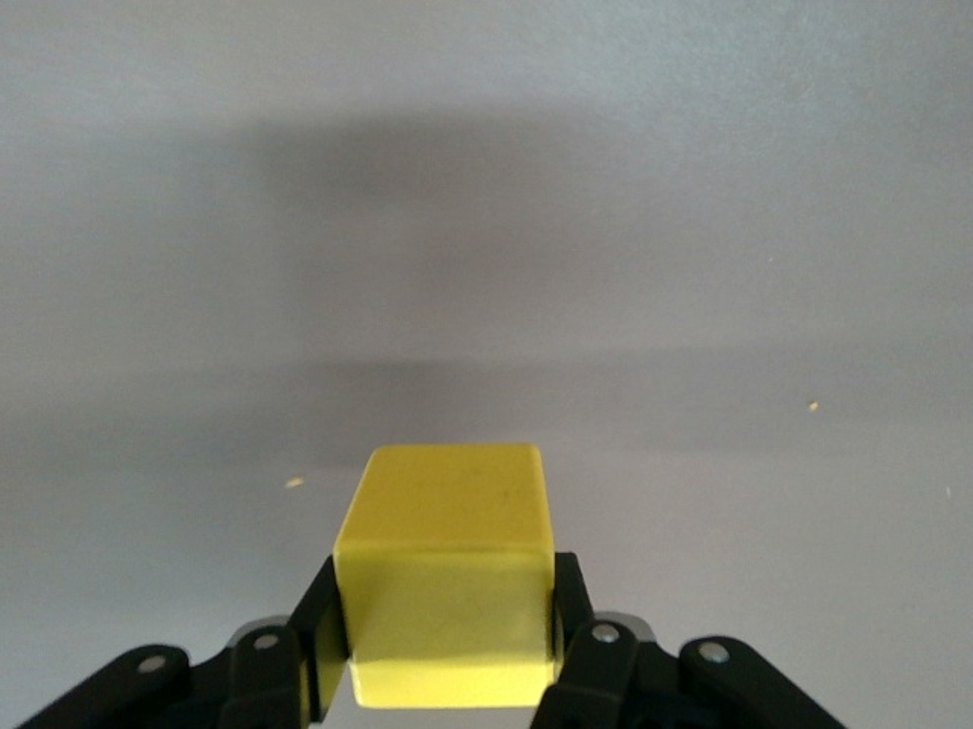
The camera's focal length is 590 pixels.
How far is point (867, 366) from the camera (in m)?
0.25
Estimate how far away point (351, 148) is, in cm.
22.6
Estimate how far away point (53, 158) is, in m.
0.24
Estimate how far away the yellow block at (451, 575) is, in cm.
12.8
